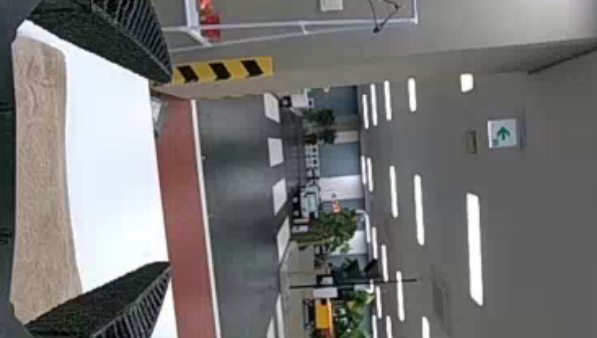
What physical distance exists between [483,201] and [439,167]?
57.38 inches

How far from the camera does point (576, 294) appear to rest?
2302 mm

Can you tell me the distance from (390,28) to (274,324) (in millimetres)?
5059

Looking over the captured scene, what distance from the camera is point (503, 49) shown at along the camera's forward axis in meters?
1.97

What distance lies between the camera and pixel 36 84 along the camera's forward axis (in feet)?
1.08

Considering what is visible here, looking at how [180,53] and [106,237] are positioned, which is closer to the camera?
[106,237]

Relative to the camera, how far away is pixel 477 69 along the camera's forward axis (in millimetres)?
2455

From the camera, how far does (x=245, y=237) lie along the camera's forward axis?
14.541 feet

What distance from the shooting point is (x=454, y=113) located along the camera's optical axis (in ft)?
14.24

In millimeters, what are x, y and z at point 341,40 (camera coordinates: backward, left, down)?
(-1961, -242, -717)

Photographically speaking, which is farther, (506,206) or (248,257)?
(248,257)

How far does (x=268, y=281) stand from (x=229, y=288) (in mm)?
2037

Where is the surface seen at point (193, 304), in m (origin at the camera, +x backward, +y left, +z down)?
(-2.761, 0.815, 1.054)

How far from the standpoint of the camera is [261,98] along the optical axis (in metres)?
6.32

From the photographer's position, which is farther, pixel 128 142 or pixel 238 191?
pixel 238 191

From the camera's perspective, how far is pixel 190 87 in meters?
2.32

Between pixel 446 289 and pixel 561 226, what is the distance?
120.76 inches
